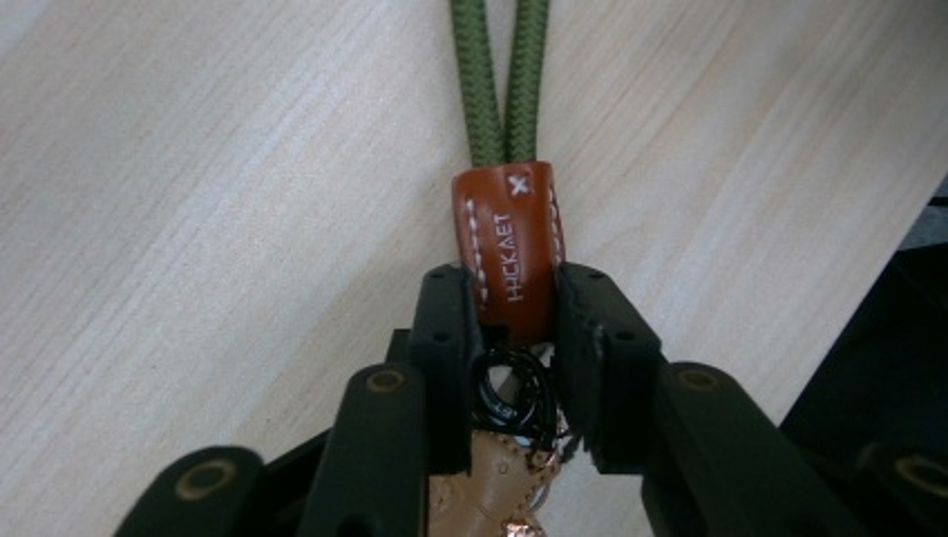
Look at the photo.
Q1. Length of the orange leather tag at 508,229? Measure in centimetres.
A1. 3.2 centimeters

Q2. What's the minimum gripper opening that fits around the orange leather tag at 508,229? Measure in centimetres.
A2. 1.9 centimeters

